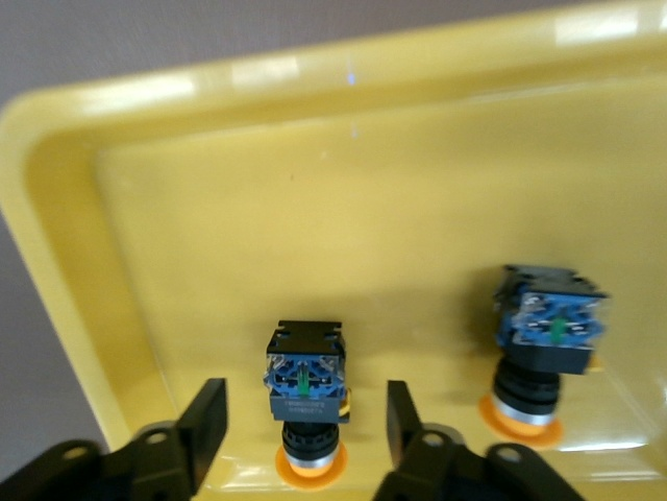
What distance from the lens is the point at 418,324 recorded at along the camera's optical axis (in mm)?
204

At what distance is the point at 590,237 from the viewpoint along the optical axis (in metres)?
0.181

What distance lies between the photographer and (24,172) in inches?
6.25

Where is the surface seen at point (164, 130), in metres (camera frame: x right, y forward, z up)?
(-0.073, 0.170, 0.051)

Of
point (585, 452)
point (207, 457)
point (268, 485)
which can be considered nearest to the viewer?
point (207, 457)

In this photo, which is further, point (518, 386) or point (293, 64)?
point (518, 386)

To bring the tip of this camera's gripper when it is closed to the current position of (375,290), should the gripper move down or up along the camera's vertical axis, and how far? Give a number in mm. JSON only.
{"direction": "up", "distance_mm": 41}

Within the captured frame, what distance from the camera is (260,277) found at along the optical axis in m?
0.200

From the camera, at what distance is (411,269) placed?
19.3 cm

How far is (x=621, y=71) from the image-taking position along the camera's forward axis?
0.153 meters

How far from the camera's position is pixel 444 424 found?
0.227 metres

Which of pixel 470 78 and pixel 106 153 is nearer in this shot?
pixel 470 78

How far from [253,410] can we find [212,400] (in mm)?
104

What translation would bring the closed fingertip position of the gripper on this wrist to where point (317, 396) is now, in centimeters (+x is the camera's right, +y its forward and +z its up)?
(0.2, 2.3, -0.7)

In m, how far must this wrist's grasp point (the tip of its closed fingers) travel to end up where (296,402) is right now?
0.027

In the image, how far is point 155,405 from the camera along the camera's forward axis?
224mm

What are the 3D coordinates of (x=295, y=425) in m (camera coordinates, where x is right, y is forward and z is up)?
(-0.020, 0.197, -0.085)

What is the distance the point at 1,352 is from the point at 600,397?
0.335 metres

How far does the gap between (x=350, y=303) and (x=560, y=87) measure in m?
0.130

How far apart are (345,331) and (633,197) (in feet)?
0.473

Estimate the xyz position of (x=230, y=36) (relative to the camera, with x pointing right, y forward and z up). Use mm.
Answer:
(-42, 160, 86)

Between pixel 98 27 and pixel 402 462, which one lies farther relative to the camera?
pixel 98 27

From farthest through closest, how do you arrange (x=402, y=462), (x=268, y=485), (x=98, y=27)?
(x=268, y=485)
(x=98, y=27)
(x=402, y=462)

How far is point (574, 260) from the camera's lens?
18.6cm

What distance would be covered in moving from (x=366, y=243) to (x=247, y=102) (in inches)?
3.16

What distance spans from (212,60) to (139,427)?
188 millimetres

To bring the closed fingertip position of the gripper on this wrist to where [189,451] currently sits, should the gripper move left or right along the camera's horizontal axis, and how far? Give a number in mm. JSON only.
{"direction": "left", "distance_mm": 32}
